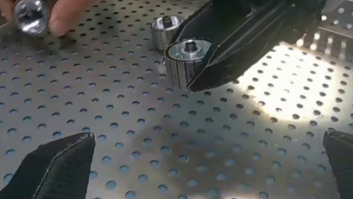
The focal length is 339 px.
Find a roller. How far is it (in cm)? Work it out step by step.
Pixel: (32, 13)
Opposite edges: (14, 9), (49, 16)
Span in pixels = √((49 − 14)² + (16 − 9)²) = 36 px
Real span ≈ 3.1 cm
Depth = focal length × real span / span in pixels = 339 × 3.1 / 36 = 29.2 cm
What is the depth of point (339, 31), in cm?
37.5
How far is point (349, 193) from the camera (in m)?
0.09
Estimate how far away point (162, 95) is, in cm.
28.2
